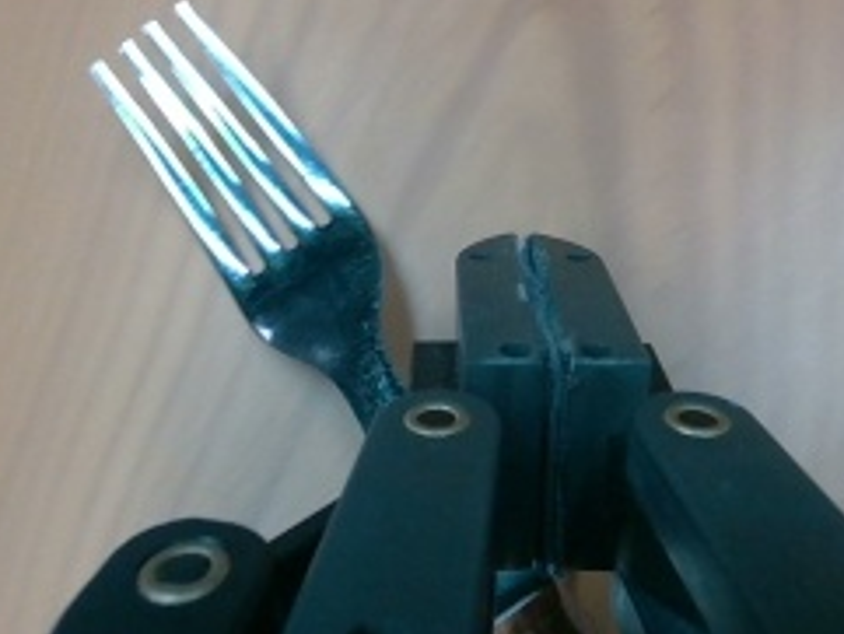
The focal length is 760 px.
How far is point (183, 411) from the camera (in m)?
0.12
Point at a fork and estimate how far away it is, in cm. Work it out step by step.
Position in the image: (306, 288)
Edges: (212, 254), (332, 174)
Size in the image = √((332 - 212)² + (254 - 174)²) = 144 px
Actual size ≈ 2.4 cm
Distance = focal length × actual size / size in the image = 760 × 2.4 / 144 = 12.7 cm
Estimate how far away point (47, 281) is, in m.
0.13
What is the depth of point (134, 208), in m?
0.13
